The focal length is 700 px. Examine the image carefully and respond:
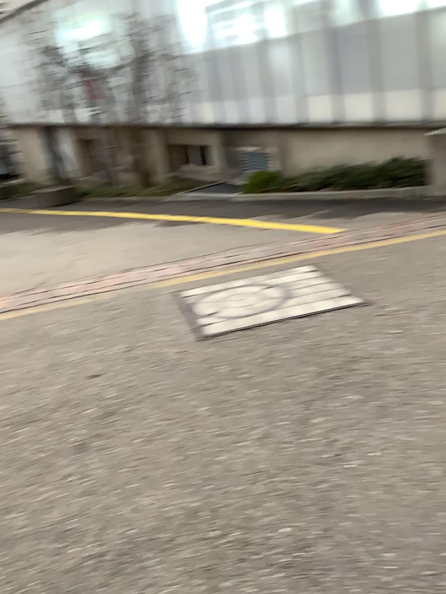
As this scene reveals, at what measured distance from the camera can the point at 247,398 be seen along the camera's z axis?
346 cm

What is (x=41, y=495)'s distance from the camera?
9.49 feet

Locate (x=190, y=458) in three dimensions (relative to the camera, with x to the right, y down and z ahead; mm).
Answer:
(-137, 688, 2993)

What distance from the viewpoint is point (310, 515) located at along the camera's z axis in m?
2.49

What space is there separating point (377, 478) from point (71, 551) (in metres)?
1.14

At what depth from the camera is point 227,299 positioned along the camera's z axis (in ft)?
16.3

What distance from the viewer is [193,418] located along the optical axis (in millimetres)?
3340

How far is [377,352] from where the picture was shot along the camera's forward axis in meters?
3.77

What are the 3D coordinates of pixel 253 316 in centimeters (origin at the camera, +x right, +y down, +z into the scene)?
(20, 12, 456)

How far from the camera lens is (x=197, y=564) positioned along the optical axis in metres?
2.33

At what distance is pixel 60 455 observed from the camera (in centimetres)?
319

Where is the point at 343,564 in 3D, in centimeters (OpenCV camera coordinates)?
(38, 85, 222)

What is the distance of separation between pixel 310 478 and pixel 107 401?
134cm

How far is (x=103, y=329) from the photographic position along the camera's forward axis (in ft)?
15.6
